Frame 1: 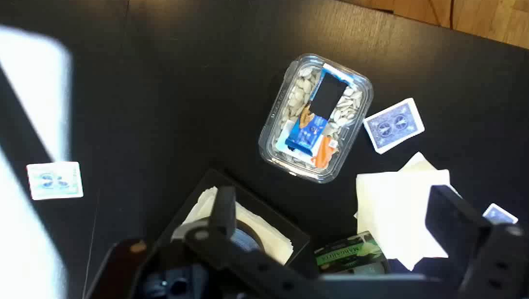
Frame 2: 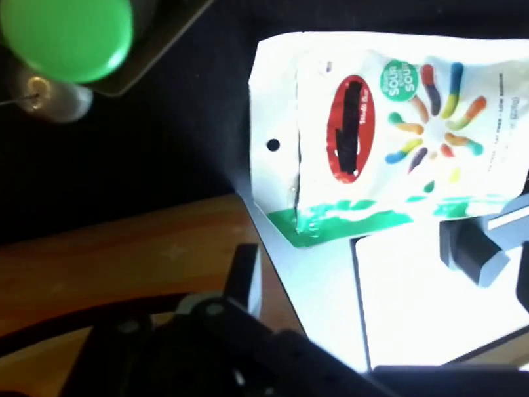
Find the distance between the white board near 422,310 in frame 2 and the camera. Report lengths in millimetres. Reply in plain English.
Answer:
It's roughly 447 millimetres from the lens.
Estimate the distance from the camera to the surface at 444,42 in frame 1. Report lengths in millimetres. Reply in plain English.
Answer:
618 millimetres or so.
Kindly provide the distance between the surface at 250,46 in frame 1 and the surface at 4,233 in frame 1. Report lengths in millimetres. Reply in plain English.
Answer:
~555 millimetres
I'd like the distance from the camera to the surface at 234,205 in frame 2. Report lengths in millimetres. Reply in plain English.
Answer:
311 millimetres.
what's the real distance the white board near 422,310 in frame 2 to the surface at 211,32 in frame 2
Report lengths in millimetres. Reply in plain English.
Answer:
Straight line: 321 millimetres.
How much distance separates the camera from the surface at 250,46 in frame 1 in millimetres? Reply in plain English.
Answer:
Somewhere near 611 millimetres.
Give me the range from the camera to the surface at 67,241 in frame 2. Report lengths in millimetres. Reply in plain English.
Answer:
About 289 millimetres.
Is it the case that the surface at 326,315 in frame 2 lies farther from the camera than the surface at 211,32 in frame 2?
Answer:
yes
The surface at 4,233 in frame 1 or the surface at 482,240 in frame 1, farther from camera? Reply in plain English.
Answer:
The surface at 4,233 in frame 1, it's more distant.
